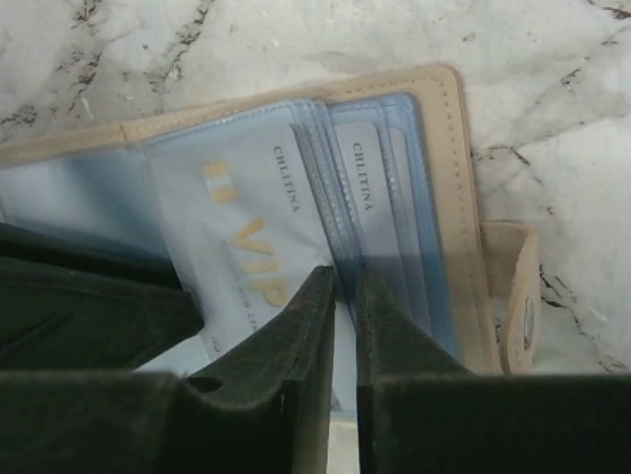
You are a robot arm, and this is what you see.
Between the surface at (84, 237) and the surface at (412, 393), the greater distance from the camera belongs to the surface at (84, 237).
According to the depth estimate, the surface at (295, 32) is 144 mm from the camera.
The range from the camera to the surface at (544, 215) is 135 mm.
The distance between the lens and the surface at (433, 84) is 133 mm.
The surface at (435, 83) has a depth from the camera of 133 mm.
